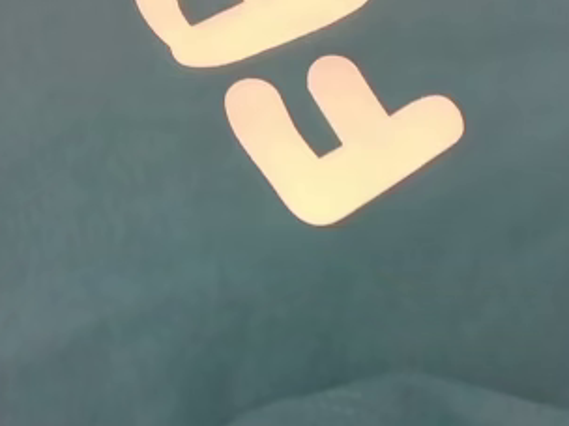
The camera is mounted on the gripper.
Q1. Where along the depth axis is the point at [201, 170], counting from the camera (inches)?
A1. 8.7 inches from the camera.

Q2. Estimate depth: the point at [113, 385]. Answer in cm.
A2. Looks like 20.4 centimetres.

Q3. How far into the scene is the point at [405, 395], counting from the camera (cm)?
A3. That's 21.3 centimetres.

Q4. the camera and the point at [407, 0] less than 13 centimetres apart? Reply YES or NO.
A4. NO.

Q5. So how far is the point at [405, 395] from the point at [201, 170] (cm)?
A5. 5.8 centimetres or so.

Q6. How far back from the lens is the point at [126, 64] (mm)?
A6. That's 221 millimetres.

